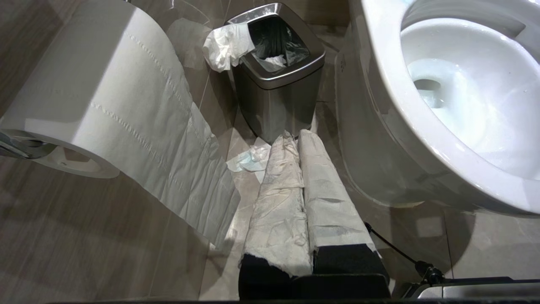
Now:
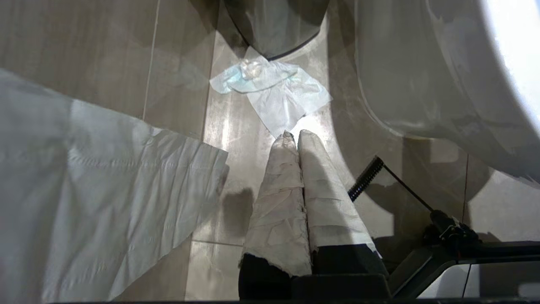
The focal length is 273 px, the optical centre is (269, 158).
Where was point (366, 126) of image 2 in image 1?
[354, 198]
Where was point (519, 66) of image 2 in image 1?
[413, 117]
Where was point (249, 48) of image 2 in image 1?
[258, 138]
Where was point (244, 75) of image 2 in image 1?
[253, 158]
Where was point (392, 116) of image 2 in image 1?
[373, 186]
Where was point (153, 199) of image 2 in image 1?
[202, 179]
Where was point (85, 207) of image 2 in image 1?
[184, 149]
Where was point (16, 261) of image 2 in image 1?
[169, 147]
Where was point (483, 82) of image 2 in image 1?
[400, 130]
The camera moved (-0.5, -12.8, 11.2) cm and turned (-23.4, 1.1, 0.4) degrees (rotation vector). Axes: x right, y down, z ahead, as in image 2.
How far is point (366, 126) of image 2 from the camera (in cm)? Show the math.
Match in image 1: (354, 198)
Lens distortion: small
Without the rotation = (354, 198) rotated by (23.4, -1.1, -0.4) degrees = (350, 84)
Disparity in y = 84 - 126 = -42 px
Pixels from centre = 84 - 158 = -74 px
Depth = (focal length × move down - pixels from centre × move ahead) / disparity = (273 × (-12.8) - (-74) × 11.2) / (-42) = (-3494.4 - (-828.8)) / (-42) = -2665.6 / (-42) = 63.5 cm
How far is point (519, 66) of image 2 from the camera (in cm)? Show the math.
Match in image 1: (413, 117)
Lens distortion: too large to triangulate
Depth ≈ 20.9 cm
